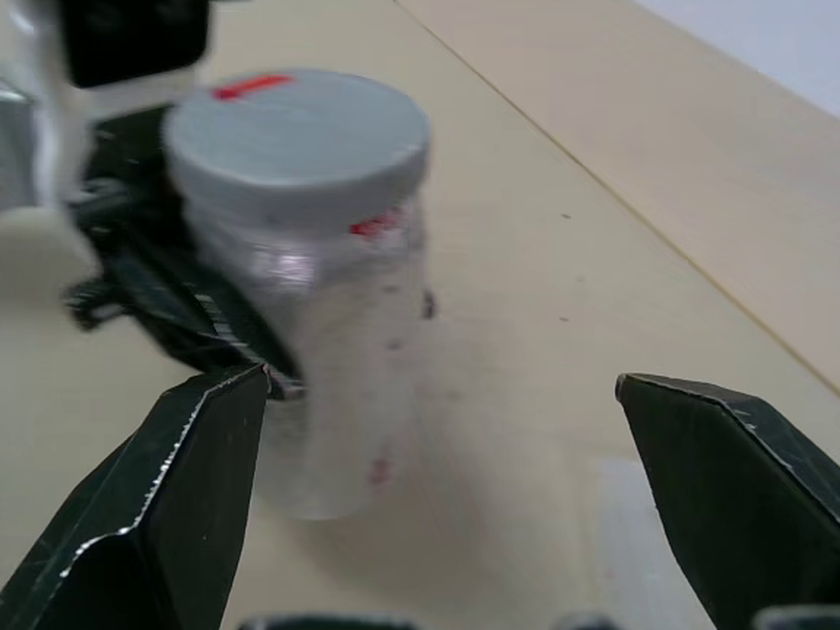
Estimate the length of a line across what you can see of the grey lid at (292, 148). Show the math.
True size ≈ 5.1 cm
Edge pixels: (163, 134), (425, 163)
Size in the image = sqrt((425 - 163)^2 + (163 - 134)^2) = 264 px
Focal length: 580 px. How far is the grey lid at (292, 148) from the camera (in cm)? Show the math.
Distance = focal length * true size / size in the image = 580 * 5.1 / 264 = 11.2 cm
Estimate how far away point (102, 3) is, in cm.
13.8
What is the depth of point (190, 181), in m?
0.109
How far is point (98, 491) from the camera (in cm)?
6.1
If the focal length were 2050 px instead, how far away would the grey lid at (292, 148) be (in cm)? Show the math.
Distance = focal length * true size / size in the image = 2050 * 5.1 / 264 = 39.6 cm
